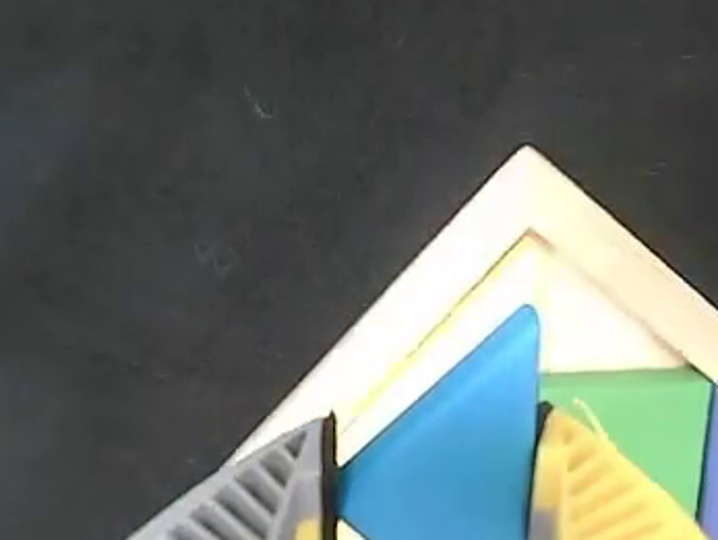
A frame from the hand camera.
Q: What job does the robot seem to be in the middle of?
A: Placing or removing a puzzle piece
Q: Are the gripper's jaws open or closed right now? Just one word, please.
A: Open
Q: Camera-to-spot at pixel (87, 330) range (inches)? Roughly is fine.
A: Somewhere near 8in.
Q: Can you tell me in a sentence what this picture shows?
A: A gripper with one grey and one yellow finger is at a blue piece in a pale wooden frame, beside a green piece, on a dark surface.
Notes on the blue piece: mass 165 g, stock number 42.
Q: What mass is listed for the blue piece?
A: The blue piece's listed mass is 165 g.
